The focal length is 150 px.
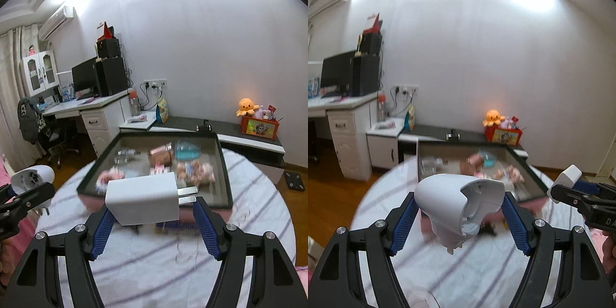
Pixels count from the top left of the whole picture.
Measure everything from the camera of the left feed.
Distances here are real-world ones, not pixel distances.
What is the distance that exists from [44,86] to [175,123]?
2108 mm

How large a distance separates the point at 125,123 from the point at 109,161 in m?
1.07

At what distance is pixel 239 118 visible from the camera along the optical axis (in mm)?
1188

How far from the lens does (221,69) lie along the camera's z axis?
1.02 meters

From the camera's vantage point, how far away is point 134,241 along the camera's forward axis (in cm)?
21.1

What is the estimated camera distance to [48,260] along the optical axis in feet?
0.15

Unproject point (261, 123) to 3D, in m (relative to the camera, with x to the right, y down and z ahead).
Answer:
(0.856, -0.264, 0.920)

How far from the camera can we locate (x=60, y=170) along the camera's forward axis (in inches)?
64.42

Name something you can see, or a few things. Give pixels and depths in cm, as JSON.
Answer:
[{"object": "low dark bench", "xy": [247, 140], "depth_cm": 96.6}, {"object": "orange plush octopus", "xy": [246, 106], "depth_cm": 95.6}, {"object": "white plug charger", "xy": [143, 199], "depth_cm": 9.1}, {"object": "housing", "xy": [36, 174], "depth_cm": 12.7}, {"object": "white desk", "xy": [91, 106], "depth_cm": 113.3}, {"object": "dark-rimmed tray", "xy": [223, 171], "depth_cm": 25.9}]

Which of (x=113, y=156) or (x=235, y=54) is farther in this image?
(x=235, y=54)

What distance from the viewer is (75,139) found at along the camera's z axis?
2.26 m

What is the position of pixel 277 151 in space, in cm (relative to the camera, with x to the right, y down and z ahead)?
(93.8, -4.0, 81.1)

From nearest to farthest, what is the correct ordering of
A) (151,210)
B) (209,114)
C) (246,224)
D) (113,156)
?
1. (151,210)
2. (246,224)
3. (113,156)
4. (209,114)

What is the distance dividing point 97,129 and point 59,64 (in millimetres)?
1642

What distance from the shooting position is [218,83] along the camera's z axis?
3.621ft

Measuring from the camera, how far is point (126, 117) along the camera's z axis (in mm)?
1449

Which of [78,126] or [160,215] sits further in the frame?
[78,126]

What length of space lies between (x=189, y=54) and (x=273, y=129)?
3.143 feet
